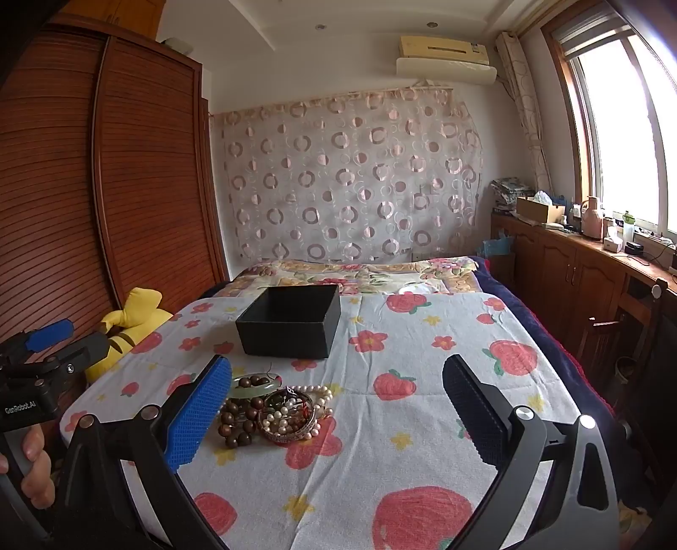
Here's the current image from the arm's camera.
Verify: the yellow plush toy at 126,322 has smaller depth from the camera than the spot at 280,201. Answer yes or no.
Yes
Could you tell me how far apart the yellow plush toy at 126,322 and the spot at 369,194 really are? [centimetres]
Around 192.9 centimetres
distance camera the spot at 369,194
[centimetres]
Around 206.7 centimetres
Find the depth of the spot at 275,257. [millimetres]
Around 2355 millimetres
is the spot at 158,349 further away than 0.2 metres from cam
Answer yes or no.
Yes
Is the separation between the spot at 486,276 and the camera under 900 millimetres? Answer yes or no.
No
